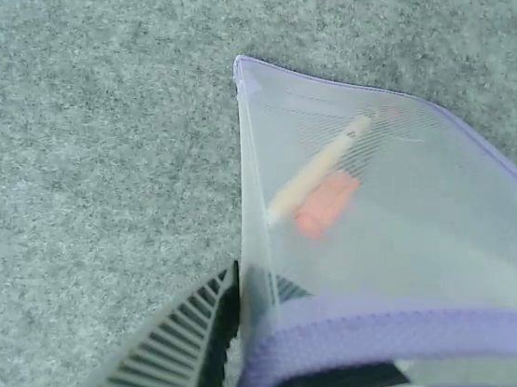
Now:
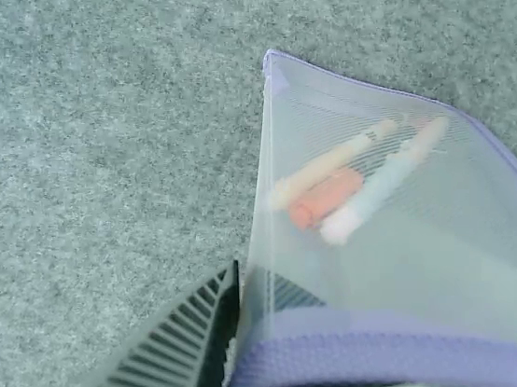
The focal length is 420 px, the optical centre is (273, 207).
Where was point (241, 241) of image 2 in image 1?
[206, 246]
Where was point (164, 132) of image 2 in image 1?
[115, 149]
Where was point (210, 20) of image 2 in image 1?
[145, 33]
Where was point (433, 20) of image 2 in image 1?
[366, 3]
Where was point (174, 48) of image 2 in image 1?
[114, 65]
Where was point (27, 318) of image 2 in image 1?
[4, 349]
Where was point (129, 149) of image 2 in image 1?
[82, 170]
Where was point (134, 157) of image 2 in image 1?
[89, 177]
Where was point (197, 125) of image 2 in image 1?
[146, 137]
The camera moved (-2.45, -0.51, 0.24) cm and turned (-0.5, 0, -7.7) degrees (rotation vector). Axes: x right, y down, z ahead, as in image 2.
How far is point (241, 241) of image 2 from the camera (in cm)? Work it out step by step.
In image 1: (206, 246)
Lens distortion: small
Corrected for the turn = (206, 246) rotated by (0.5, 0, 7.7) degrees = (202, 233)
Shift in x = 202 - 241 = -39 px
Pixels from centre = 202 - 273 = -71 px
Depth = (focal length * move right - pixels from centre * move ahead) / shift = (420 * (-2.45) - (-71) * 0.24) / (-39) = (-1029 - (-17.04)) / (-39) = -1011.96 / (-39) = 25.9 cm
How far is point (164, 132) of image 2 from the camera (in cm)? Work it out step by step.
In image 1: (115, 149)
Lens distortion: small
Corrected for the turn = (115, 149) rotated by (0.5, 0, 7.7) degrees = (124, 125)
Shift in x = 124 - 164 = -40 px
Pixels from centre = 124 - 273 = -149 px
Depth = (focal length * move right - pixels from centre * move ahead) / shift = (420 * (-2.45) - (-149) * 0.24) / (-40) = (-1029 - (-35.76)) / (-40) = -993.24 / (-40) = 24.8 cm
